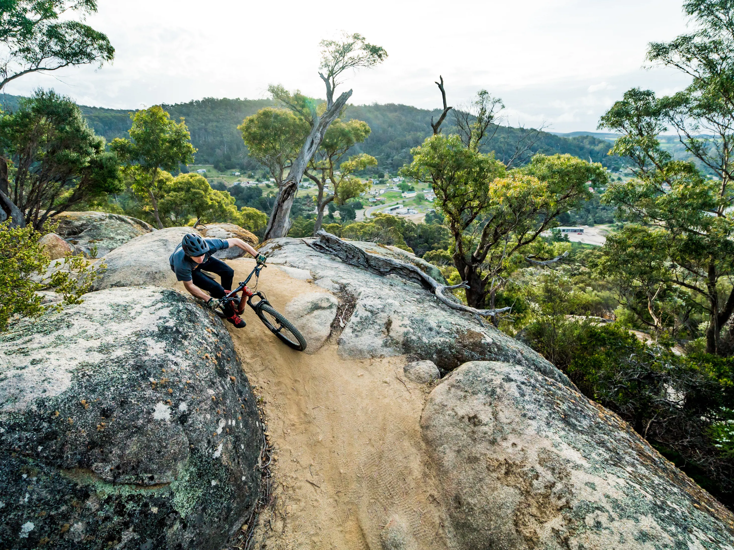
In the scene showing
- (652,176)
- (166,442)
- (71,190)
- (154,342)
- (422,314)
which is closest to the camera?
(166,442)

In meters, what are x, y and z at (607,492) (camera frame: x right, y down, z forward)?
(3.00, 2.72, 4.14)

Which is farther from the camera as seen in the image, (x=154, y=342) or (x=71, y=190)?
(x=71, y=190)

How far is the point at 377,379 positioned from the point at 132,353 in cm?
414

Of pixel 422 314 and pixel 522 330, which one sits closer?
pixel 422 314

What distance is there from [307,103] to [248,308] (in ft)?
65.7

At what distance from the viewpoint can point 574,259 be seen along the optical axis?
2898 cm

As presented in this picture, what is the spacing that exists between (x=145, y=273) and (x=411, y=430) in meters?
7.62

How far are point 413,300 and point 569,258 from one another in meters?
16.4

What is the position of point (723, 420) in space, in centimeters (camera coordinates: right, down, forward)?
(806, 329, 743)

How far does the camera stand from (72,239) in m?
15.9

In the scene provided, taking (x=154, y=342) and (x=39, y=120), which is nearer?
(x=154, y=342)

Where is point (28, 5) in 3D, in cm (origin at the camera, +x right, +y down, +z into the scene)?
(-1318, -1052, 1351)

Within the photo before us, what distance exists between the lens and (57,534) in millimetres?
3414

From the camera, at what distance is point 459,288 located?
20.3 metres

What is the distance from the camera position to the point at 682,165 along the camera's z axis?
1342cm

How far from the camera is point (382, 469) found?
17.8 feet

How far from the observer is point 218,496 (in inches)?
174

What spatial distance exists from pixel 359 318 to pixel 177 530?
16.4 ft

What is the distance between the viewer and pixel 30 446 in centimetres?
360

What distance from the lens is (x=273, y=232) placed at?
19.0 metres

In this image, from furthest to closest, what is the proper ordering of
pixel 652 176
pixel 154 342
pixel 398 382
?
pixel 652 176
pixel 398 382
pixel 154 342

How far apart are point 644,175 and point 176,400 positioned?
19198 millimetres
